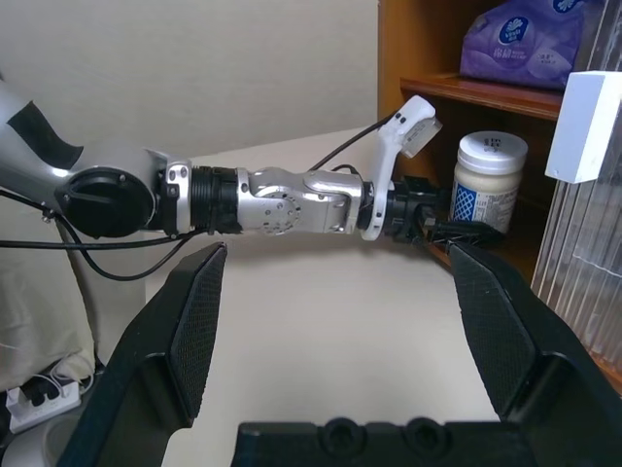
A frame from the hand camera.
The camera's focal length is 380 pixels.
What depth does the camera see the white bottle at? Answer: about 29cm
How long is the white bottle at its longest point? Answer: about 8cm
